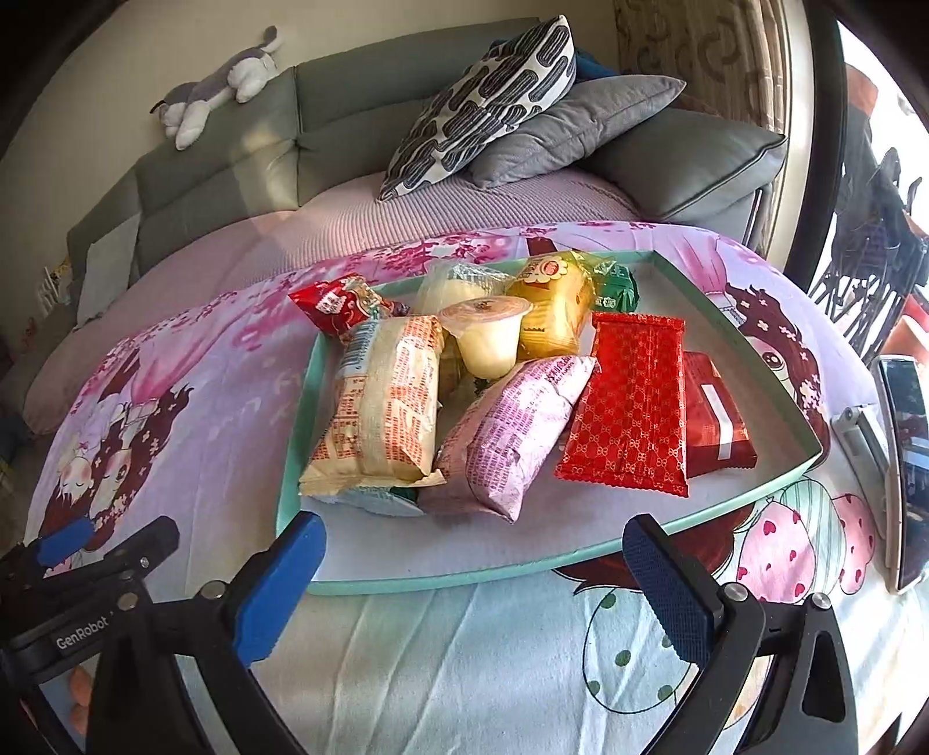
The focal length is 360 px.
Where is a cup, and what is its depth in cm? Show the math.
Pixel: (485, 326)
Opposite edges: (459, 350), (531, 309)
Size in the image = √((531 - 459)² + (350 - 309)²) = 83 px
Actual size ≈ 4.1 cm
Distance from the camera = focal length × actual size / size in the image = 360 × 4.1 / 83 = 17.8 cm
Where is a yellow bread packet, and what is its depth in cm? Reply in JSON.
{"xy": [378, 439], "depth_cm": 13.5}
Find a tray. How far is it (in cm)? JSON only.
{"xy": [569, 522], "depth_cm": 16.1}
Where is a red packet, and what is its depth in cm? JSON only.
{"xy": [630, 428], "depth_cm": 15.2}
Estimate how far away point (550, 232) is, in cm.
35.9
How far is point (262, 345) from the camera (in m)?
0.30
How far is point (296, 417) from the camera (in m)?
0.19
